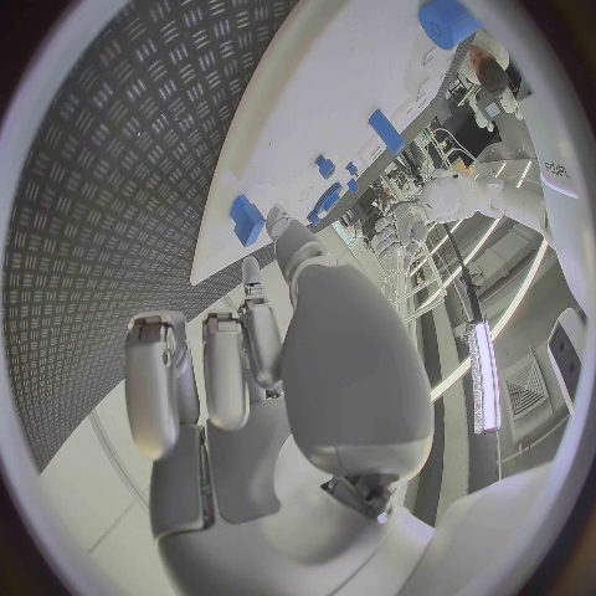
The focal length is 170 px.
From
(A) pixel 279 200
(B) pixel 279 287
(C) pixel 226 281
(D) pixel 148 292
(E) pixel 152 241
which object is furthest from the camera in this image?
(B) pixel 279 287

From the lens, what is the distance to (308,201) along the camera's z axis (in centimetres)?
24.5

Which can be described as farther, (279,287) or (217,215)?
(279,287)

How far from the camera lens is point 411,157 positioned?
0.614 meters

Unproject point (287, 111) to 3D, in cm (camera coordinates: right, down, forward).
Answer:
(-0.3, -7.2, 6.2)

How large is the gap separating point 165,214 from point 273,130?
0.072m

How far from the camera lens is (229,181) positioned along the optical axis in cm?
9.4

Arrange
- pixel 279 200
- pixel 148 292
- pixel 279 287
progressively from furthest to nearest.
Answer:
pixel 279 287, pixel 279 200, pixel 148 292

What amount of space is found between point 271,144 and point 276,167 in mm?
20

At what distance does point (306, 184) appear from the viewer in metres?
0.185

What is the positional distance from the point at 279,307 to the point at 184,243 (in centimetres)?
98.0

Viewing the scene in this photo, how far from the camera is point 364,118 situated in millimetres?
109

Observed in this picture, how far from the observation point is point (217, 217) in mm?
114

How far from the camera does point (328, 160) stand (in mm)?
120

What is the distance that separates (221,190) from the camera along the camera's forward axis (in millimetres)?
94

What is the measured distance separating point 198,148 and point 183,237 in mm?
58

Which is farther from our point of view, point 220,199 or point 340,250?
point 340,250

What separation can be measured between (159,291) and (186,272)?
30 millimetres

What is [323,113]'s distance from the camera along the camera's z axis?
7.8cm

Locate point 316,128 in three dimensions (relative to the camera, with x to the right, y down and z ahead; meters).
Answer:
(0.015, -0.088, 0.087)

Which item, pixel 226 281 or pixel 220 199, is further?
pixel 226 281

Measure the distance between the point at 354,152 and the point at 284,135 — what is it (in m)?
0.185

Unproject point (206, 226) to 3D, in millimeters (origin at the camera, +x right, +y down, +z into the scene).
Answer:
(-64, -42, 111)
